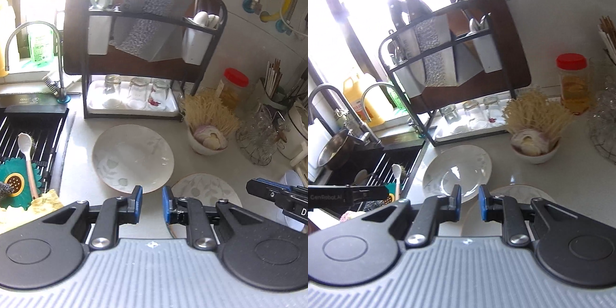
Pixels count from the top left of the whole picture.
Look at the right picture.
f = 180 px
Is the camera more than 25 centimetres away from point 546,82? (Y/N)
Y
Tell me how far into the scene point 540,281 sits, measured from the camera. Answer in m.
0.036
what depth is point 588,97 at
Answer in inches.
15.9
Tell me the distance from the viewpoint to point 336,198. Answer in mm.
131
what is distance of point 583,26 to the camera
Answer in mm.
312
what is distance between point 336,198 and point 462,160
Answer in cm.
37.5
